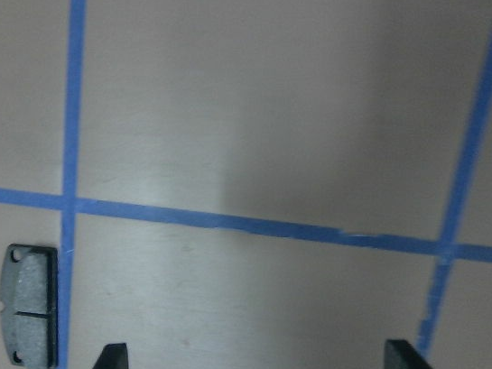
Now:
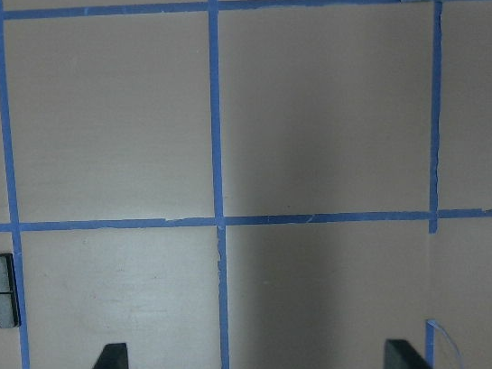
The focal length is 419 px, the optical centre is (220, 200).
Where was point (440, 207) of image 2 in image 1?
out of view
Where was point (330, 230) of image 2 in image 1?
out of view
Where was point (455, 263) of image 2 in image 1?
out of view
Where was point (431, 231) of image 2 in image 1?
out of view
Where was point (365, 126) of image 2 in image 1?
out of view
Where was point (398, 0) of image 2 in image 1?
out of view
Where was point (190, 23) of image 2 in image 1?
out of view
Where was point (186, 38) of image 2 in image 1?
out of view
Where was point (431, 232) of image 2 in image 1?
out of view
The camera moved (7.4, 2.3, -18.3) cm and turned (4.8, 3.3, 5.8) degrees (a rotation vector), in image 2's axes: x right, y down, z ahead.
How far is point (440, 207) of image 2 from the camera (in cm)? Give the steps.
Match in image 1: out of view, so can't triangulate
Estimated depth ≈ 47.3 cm
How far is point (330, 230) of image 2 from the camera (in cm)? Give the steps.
Match in image 1: out of view, so can't triangulate
Estimated depth ≈ 47.9 cm
